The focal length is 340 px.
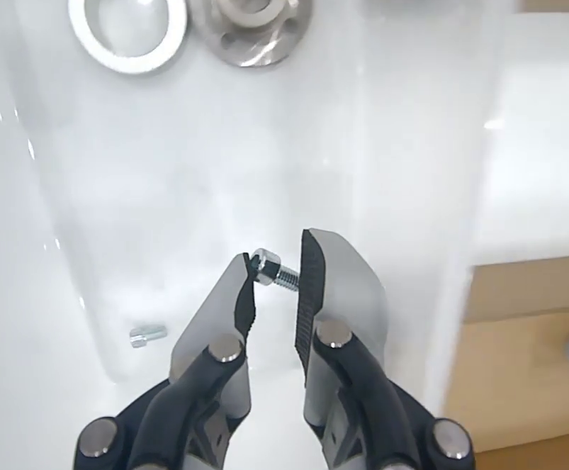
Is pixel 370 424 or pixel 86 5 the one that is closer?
pixel 370 424

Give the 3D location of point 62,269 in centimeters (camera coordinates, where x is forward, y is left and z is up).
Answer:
(20.2, 13.4, -2.2)

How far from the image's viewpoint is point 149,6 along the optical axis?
155mm

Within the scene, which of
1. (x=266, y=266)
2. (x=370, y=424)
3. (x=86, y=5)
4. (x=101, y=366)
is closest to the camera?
(x=370, y=424)

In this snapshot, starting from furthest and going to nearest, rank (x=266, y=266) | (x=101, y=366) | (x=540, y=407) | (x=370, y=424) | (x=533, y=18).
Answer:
(x=540, y=407), (x=101, y=366), (x=533, y=18), (x=266, y=266), (x=370, y=424)

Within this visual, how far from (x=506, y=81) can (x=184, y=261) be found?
0.22 meters

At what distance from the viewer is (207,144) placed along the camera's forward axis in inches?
7.29

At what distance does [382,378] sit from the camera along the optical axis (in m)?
0.08

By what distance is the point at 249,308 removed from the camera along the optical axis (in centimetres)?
11.1

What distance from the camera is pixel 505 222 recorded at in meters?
0.23

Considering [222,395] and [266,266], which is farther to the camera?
[266,266]

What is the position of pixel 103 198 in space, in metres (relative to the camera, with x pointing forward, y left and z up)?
(0.190, 0.102, 0.019)

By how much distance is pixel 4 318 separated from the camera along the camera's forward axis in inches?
8.19

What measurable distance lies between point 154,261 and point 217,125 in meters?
0.09

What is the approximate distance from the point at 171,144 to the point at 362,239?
0.412 feet

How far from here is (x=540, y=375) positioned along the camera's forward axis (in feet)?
0.93

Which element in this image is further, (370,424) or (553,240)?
(553,240)

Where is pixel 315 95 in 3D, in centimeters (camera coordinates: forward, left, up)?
(18.1, -1.5, 7.3)

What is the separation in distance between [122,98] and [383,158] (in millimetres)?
145

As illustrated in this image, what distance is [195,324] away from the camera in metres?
0.10

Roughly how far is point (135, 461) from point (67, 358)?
8.17 inches

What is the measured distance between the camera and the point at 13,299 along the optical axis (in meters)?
0.20

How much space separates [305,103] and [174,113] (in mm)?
69
